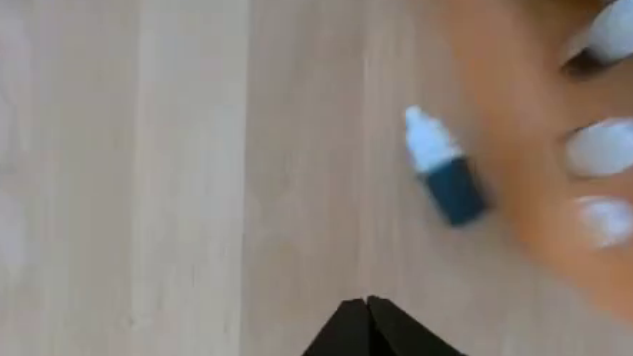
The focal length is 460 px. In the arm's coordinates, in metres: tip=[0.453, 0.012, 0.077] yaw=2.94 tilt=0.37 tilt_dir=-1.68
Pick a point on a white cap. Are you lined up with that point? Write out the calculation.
White cap: pixel (430, 142)
Where the gripper would land: (351, 280)
Offset right in the image ≈ 0.033 m
Offset up in the image ≈ 0.056 m
Image right, in the arm's axes = (cos(yaw), sin(yaw)) = (cos(2.94), sin(2.94)) = (-0.980, 0.200)
Image up, in the arm's axes = (-sin(yaw), cos(yaw)) = (-0.200, -0.980)
Move = offset right · image right + offset up · image up = 0.033 · (-0.980, 0.200) + 0.056 · (-0.200, -0.980) = (-0.044, -0.048) m
New position = tip + move = (0.453, 0.012) + (-0.044, -0.048) = (0.409, -0.036) m
Distance to move = √((-0.044)² + (-0.048)²) = 0.065 m
Lined up (within 0.02 m)? 0.065 ≥ 0.02, so no
